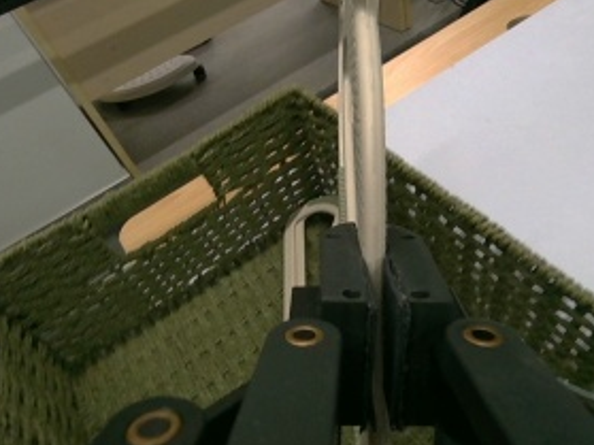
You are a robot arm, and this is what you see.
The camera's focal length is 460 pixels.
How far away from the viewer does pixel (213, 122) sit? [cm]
About 170.5 centimeters.
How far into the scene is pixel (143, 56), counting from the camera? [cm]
About 137.3 centimeters.
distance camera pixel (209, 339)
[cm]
About 35.3 centimeters.
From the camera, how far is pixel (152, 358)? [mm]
About 355 millimeters.
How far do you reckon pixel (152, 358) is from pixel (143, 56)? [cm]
About 122.0 centimeters.
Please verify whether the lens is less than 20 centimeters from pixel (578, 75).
No.
